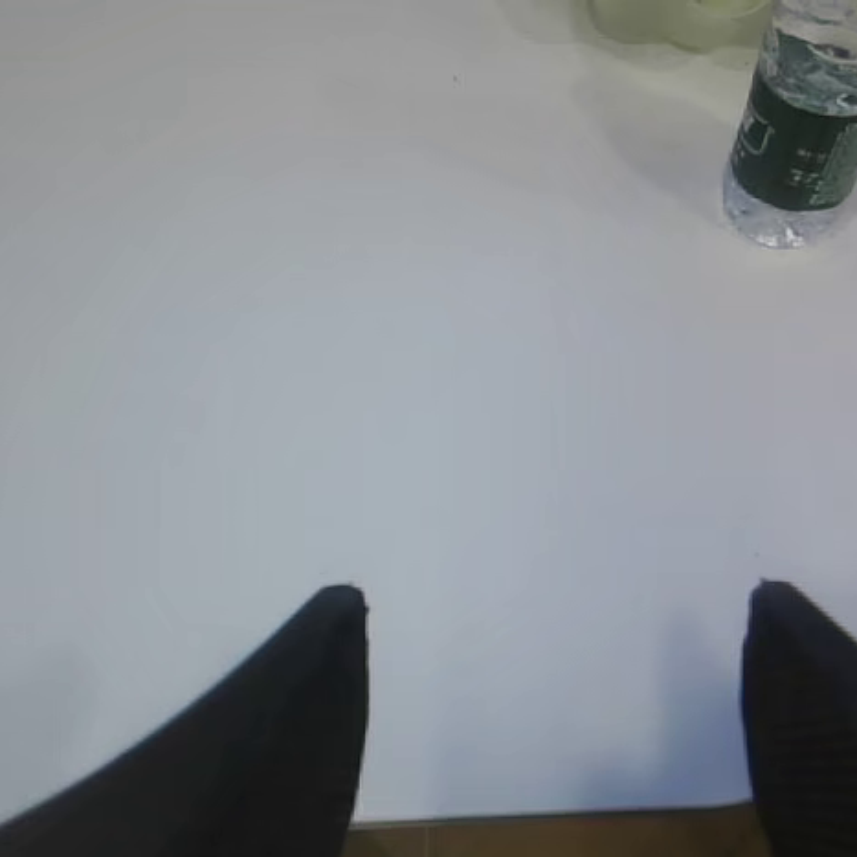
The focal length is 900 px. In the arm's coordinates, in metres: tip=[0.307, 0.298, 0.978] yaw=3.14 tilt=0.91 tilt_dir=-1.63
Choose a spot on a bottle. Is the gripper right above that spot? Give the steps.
Bottle: pixel (835, 55)
Spot straight below the gripper: (499, 832)
Offset right in the picture ≈ 0.116 m
Offset up in the picture ≈ 0.260 m
Picture right, in the arm's axes = (cos(yaw), sin(yaw)) = (cos(3.14), sin(3.14)) = (-1.000, 0.002)
Picture up, in the arm's axes = (-sin(yaw), cos(yaw)) = (-0.002, -1.000)
Move = offset right · picture right + offset up · picture up = 0.116 · (-1.000, 0.002) + 0.260 · (-0.002, -1.000) = (-0.117, -0.260) m
Target = tip + move = (0.307, 0.298) + (-0.117, -0.260) = (0.190, 0.038) m
Length of the move = √((-0.117)² + (-0.260)²) = 0.285 m
Lined up (within 0.02 m)? 0.285 ≥ 0.02, so no
